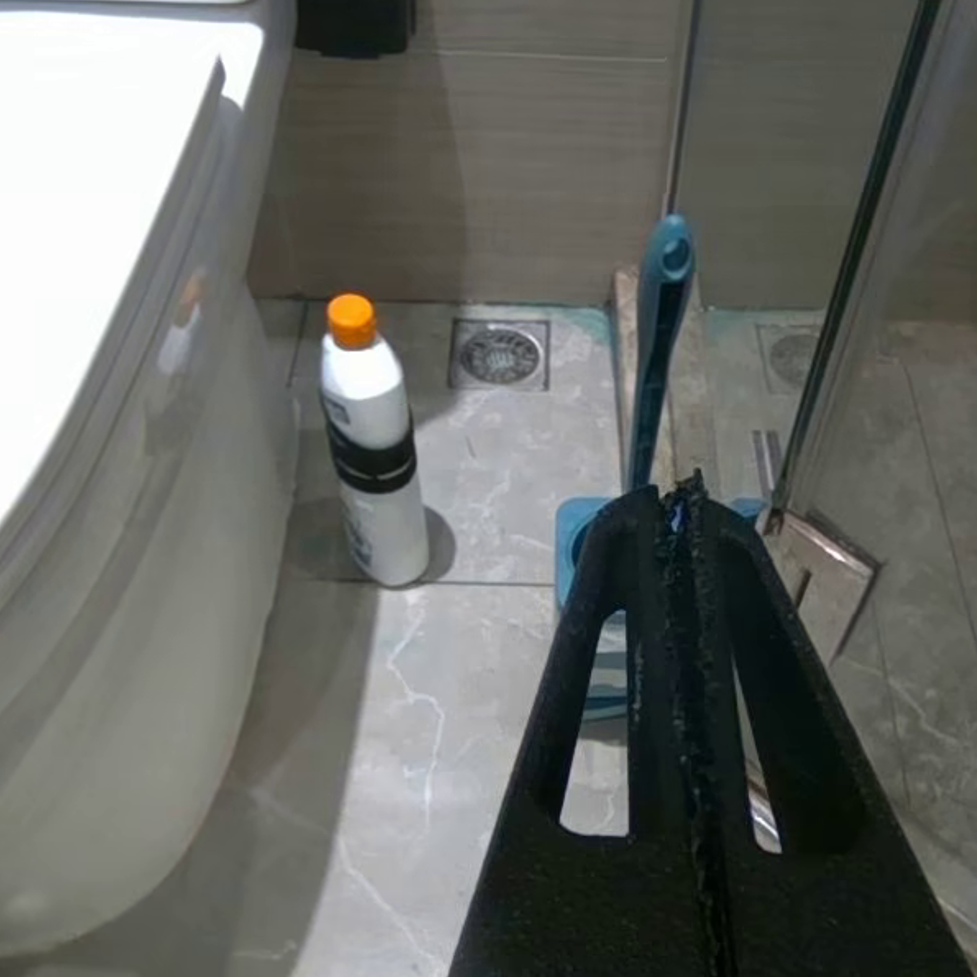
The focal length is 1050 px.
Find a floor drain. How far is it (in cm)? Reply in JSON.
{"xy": [498, 347], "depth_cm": 107.6}
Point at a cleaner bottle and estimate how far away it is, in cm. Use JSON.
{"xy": [358, 366], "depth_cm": 72.3}
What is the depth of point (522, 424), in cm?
100.9
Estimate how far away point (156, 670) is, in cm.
64.4
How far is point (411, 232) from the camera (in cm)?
104.1
